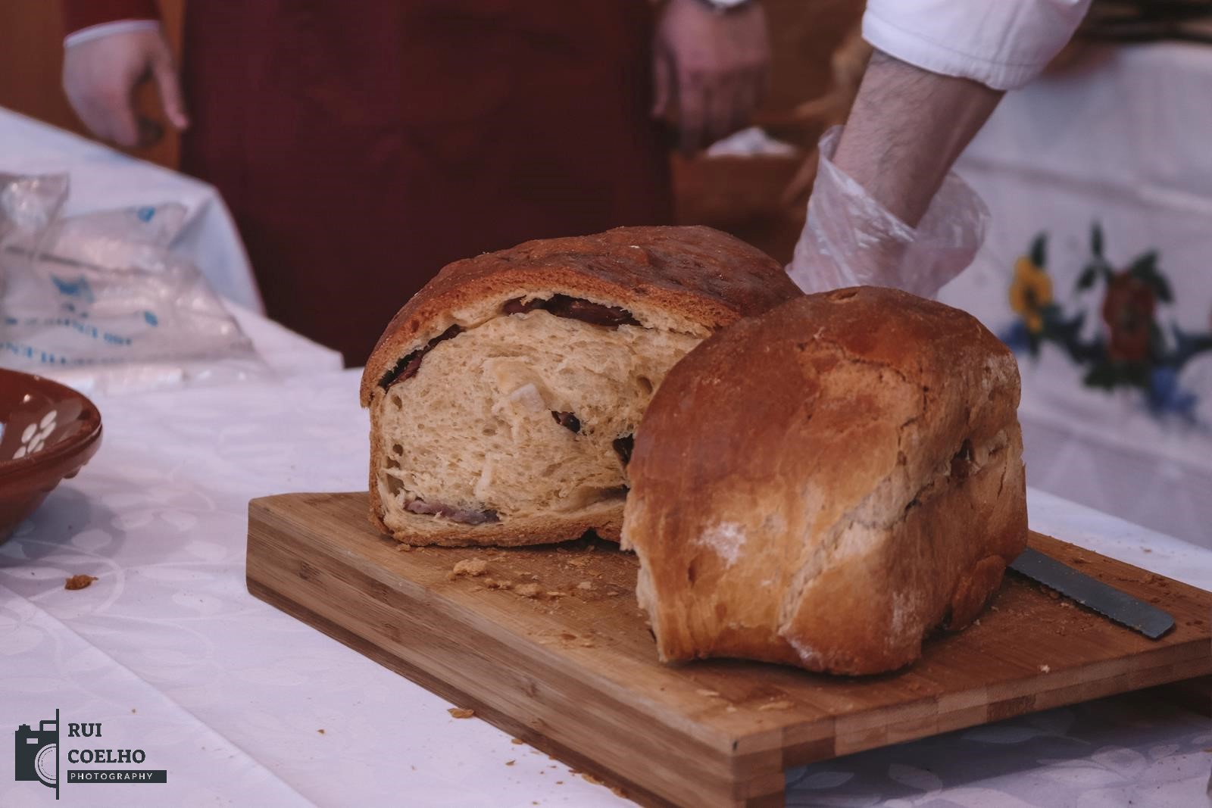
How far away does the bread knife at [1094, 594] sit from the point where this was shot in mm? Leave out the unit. 1088
